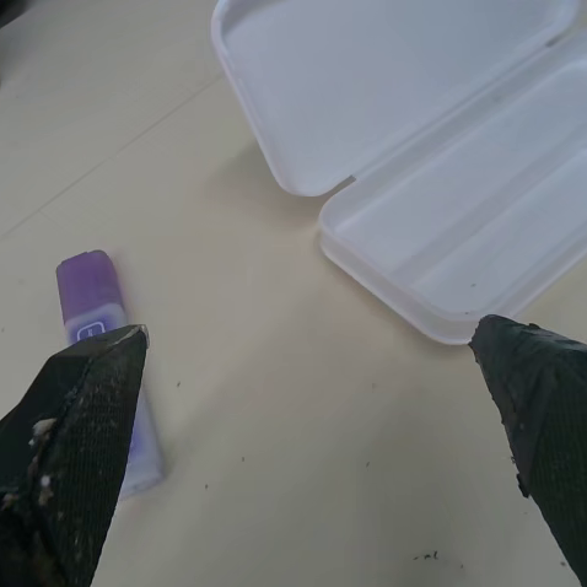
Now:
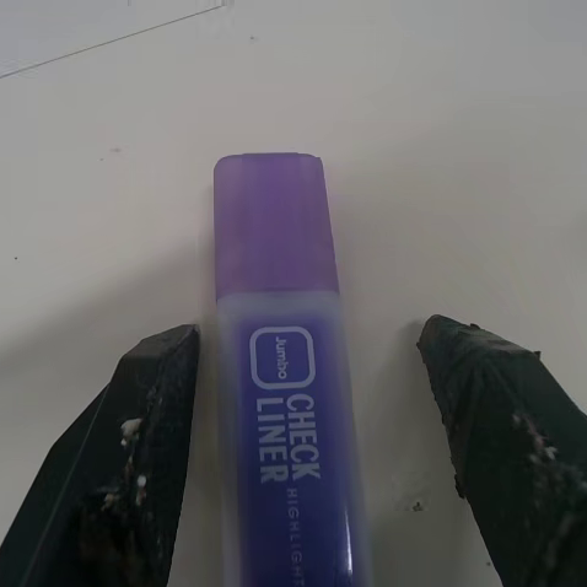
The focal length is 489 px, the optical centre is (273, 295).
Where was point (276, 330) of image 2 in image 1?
[88, 326]
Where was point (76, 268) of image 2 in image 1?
[8, 340]
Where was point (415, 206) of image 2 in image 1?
[166, 253]
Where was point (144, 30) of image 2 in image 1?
[25, 218]
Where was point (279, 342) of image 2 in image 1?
[89, 330]
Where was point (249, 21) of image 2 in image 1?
[78, 193]
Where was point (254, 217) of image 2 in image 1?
[75, 285]
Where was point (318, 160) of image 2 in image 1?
[104, 250]
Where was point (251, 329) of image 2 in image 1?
[77, 330]
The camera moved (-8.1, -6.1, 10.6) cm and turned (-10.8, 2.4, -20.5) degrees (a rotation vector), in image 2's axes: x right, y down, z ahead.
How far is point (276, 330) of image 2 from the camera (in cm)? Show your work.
Match in image 1: (88, 326)
Lens distortion: small
Without the rotation = (88, 326) rotated by (10.8, -2.4, 20.5) degrees = (78, 162)
Shift in x = 78 − 276 = -198 px
Pixels from centre = 78 − 273 = -195 px
Depth = (focal length × move right − pixels from centre × move ahead) / shift = (489 × (-8.1) − (-195) × 10.6) / (-198) = (-3960.9 − (-2067)) / (-198) = -1893.9 / (-198) = 9.6 cm
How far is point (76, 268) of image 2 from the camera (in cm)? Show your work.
Match in image 1: (8, 340)
Lens distortion: small
Without the rotation = (8, 340) rotated by (10.8, -2.4, 20.5) degrees = (-6, 146)
Shift in y = 146 − 268 = -122 px
Pixels from centre = 146 − 295 = -149 px
Depth = (focal length × move down − pixels from centre × move ahead) / shift = (489 × (-6.1) − (-149) × 10.6) / (-122) = (-2982.9 − (-1579.4)) / (-122) = -1403.5 / (-122) = 11.5 cm
